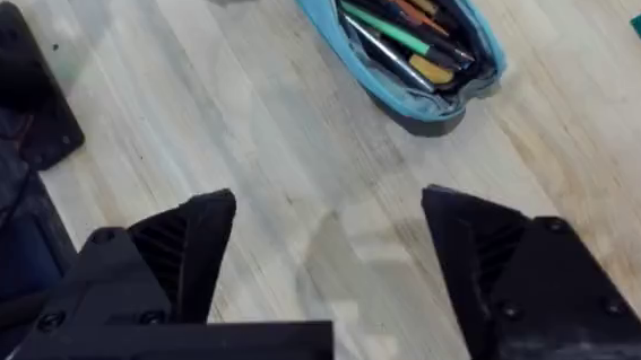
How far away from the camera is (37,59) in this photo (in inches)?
18.82

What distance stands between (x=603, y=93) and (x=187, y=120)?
0.409m

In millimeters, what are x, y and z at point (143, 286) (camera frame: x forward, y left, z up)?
(120, 51, -31)

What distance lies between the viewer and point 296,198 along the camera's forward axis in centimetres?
42.2

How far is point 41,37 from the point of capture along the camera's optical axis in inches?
19.11

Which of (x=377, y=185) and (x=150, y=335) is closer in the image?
(x=150, y=335)

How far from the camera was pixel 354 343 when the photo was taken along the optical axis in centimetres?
40.6

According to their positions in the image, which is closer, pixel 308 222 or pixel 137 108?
pixel 308 222

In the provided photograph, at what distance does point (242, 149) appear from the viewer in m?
0.434

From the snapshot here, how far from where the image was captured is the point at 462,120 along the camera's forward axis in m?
0.393

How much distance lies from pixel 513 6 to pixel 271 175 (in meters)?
0.287

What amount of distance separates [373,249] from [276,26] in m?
0.252

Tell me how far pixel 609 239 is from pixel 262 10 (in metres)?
0.401

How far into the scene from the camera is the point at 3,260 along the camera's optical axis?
134.5cm

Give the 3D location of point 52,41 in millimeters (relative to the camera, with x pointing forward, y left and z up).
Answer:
(483, 313, 163)

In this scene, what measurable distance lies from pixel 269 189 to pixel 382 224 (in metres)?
0.120

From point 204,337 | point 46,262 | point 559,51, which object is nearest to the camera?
point 204,337

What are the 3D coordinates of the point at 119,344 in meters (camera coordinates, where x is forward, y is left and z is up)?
(0.098, 0.047, -0.038)

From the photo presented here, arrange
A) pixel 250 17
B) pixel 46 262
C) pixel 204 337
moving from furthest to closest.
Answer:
1. pixel 46 262
2. pixel 250 17
3. pixel 204 337

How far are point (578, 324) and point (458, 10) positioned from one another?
279 millimetres

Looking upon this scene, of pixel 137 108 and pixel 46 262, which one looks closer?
pixel 137 108

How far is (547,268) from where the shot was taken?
118 millimetres

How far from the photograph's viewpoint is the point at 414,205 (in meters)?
0.399
